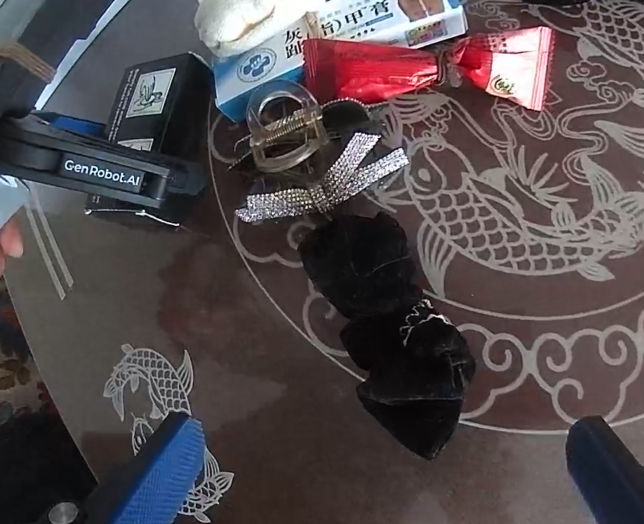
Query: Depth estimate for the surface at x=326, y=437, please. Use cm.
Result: 21.0 centimeters
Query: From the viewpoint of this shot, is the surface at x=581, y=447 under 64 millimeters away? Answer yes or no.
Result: no
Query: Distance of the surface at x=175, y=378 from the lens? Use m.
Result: 0.247 meters
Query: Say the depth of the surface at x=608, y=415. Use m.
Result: 0.164 meters
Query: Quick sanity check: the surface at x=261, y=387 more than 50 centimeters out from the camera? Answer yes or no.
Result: no
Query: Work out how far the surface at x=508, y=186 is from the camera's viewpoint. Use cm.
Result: 19.8 centimeters
